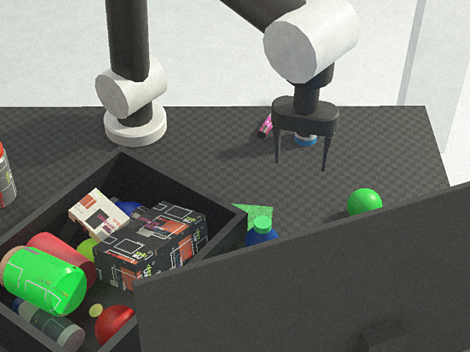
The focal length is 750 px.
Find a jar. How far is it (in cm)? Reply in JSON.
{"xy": [42, 280], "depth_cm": 114.8}
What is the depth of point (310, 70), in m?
1.112
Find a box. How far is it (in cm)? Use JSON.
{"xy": [150, 245], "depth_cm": 119.6}
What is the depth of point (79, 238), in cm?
141.8
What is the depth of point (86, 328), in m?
1.274
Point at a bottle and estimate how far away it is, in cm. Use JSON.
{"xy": [51, 325], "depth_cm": 121.8}
